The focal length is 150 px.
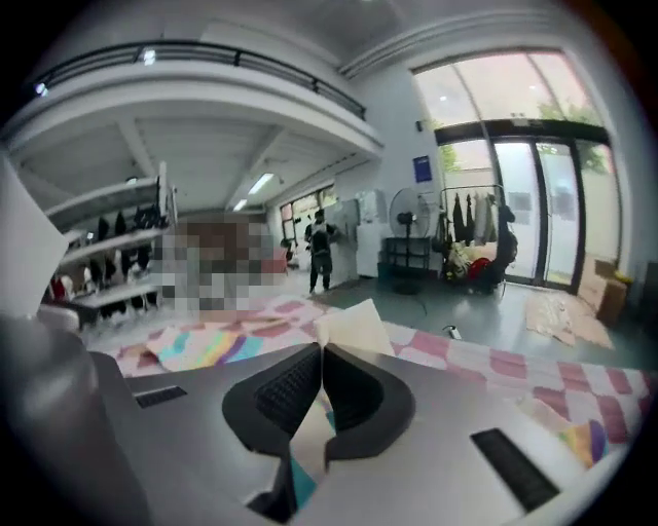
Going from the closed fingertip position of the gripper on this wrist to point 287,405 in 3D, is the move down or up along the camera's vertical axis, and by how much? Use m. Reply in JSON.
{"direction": "down", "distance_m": 0.024}

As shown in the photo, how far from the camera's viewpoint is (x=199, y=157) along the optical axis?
72.98 inches

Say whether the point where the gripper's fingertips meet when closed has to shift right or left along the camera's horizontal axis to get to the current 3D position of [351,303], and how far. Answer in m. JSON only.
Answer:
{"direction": "right", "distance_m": 0.355}

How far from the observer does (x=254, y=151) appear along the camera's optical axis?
222.9cm

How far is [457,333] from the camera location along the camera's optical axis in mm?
1044

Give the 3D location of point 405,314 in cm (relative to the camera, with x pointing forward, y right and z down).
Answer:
(152.6, 87.7, 51.2)

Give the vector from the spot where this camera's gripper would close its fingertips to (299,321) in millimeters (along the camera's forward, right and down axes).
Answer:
(248, -52, 74)

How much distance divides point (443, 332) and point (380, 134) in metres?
3.518

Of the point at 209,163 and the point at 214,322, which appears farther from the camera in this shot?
the point at 209,163

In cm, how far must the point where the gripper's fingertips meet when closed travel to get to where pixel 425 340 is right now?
24.7

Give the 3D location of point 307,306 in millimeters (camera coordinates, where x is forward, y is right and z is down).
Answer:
(427, -47, 110)

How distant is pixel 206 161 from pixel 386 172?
3376mm

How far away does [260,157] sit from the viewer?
2162 millimetres

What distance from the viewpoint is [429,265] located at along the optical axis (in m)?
2.426

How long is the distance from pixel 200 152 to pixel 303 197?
10.898 ft

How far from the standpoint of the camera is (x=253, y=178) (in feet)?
10.938

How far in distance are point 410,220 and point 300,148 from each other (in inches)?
91.23

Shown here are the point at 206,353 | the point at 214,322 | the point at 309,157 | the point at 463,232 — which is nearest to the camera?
the point at 206,353

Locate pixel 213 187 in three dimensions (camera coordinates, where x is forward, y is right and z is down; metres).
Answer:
(3.191, -2.835, -2.052)

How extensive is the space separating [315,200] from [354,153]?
192.9 centimetres

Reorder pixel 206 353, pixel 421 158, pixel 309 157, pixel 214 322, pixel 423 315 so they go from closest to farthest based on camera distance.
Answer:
pixel 206 353 < pixel 214 322 < pixel 423 315 < pixel 421 158 < pixel 309 157

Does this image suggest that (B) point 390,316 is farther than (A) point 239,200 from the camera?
No

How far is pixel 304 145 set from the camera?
235.2 centimetres

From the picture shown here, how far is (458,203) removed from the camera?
1810 millimetres

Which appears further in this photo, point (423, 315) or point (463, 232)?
point (463, 232)

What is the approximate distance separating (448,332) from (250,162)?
391.5cm

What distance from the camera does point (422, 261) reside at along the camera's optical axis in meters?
2.452
